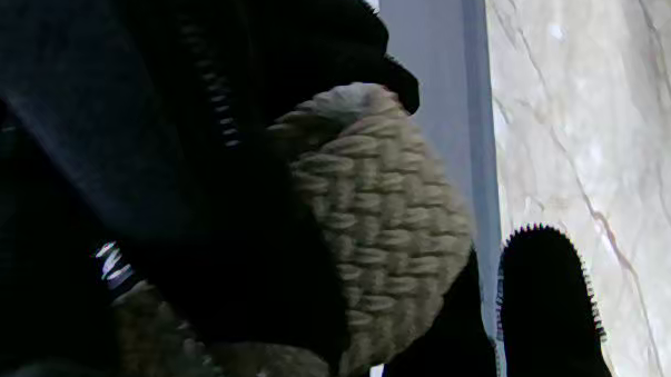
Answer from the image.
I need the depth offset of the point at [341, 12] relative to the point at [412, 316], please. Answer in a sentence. The gap is 6.0 centimeters.
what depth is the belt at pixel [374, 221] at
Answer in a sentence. The camera is 9.9 centimeters from the belt at pixel [374, 221].
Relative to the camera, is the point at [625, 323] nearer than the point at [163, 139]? no
